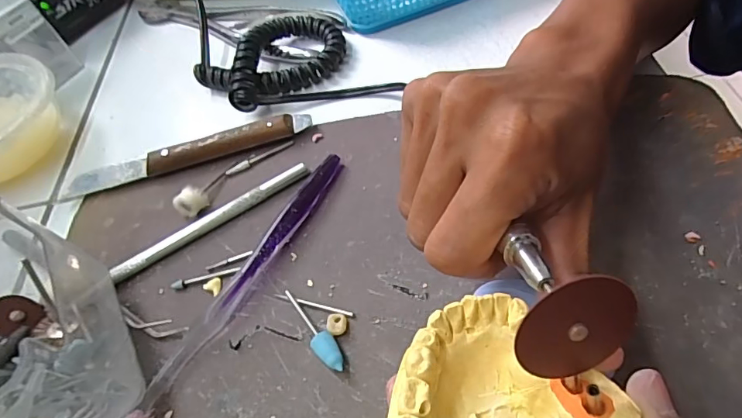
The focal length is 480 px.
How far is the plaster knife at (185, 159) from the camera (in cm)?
29.5
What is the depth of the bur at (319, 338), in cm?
22.3
